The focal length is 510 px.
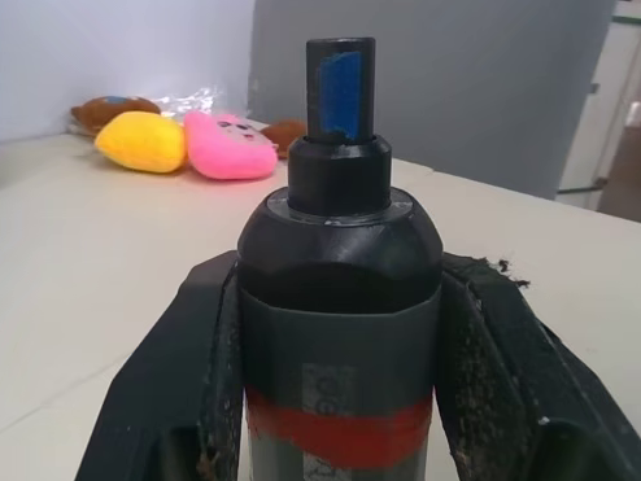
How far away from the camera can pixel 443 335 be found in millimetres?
86

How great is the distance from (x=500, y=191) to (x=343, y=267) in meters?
0.57

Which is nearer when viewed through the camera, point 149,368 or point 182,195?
point 149,368

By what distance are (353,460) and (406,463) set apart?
0.01m

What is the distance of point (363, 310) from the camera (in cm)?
7.5

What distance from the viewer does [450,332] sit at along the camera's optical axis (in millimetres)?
82

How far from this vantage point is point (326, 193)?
3.12 inches

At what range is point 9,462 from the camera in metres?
0.20

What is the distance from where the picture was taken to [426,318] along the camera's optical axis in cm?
8.0

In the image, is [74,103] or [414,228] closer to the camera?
[414,228]

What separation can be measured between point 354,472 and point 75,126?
639 mm

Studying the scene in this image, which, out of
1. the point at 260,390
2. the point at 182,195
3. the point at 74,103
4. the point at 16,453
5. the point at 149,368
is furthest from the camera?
the point at 74,103

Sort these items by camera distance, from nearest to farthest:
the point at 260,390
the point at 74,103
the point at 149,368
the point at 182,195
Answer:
the point at 149,368 < the point at 260,390 < the point at 182,195 < the point at 74,103

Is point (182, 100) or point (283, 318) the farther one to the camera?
point (182, 100)

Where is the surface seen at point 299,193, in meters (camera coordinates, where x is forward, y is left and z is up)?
(0.082, 0.003, 0.008)

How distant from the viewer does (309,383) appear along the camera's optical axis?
0.261 ft

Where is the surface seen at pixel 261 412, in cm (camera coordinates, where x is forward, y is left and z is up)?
(8.8, 1.0, -2.9)

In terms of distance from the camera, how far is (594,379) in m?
0.07

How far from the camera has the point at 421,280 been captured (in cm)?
7.7

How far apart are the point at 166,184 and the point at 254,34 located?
0.49 m

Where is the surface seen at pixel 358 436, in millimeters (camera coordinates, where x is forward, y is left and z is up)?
(82, -6, -31)

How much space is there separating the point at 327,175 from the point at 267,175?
1.519 ft
